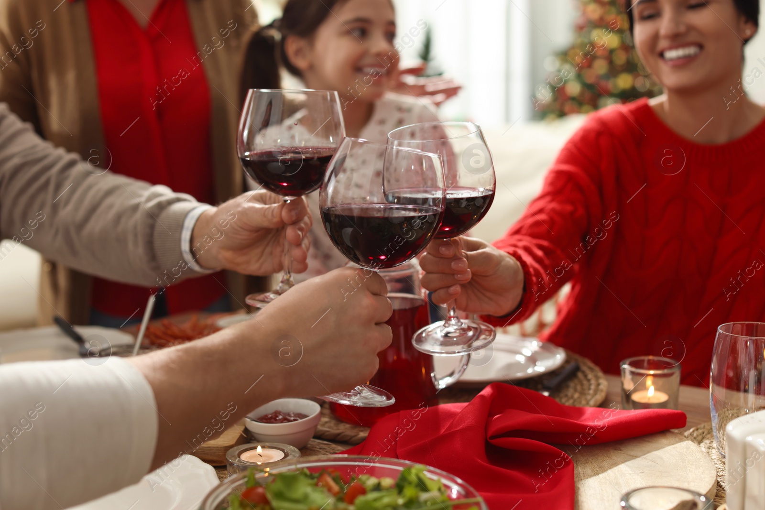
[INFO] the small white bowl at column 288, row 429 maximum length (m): 0.09
